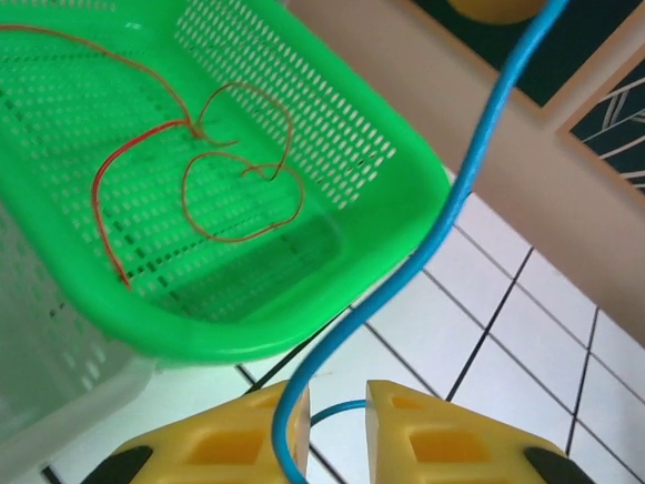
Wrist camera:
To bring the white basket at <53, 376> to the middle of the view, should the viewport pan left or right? left
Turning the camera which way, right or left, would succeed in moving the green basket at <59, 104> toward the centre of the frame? left
